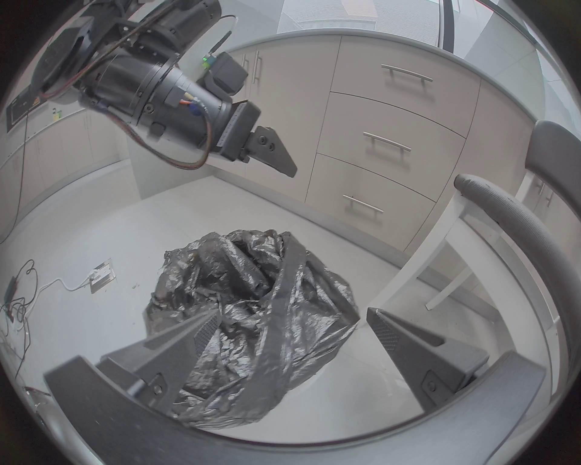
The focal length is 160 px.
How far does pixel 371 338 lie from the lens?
372 millimetres

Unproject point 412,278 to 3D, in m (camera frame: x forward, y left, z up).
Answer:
(0.238, -0.226, -0.084)

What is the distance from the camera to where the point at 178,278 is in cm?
17.8

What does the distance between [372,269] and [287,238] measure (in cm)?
50.1

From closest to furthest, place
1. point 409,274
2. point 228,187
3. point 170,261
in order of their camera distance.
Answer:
point 170,261, point 409,274, point 228,187

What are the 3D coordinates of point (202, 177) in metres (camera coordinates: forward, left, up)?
(0.996, 0.633, 0.396)

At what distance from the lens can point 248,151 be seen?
0.429ft

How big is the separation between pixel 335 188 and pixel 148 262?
2.416 ft

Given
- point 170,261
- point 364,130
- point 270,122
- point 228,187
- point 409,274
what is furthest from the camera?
point 228,187

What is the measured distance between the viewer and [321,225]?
2.509 feet

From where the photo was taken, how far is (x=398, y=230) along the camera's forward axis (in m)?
0.51

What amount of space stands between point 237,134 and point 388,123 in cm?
48.9

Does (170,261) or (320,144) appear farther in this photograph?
(320,144)

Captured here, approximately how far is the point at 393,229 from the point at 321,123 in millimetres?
461

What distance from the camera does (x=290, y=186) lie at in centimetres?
68.2

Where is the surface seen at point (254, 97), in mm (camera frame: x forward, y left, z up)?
(543, 156, 591)

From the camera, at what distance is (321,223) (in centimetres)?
75.6

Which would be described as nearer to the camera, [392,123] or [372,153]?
[392,123]

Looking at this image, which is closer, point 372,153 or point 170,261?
point 170,261

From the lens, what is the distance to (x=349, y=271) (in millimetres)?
566

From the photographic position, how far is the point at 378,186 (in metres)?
0.48

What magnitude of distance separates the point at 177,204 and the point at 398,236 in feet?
3.40

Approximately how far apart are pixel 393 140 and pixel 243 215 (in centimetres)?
67.2
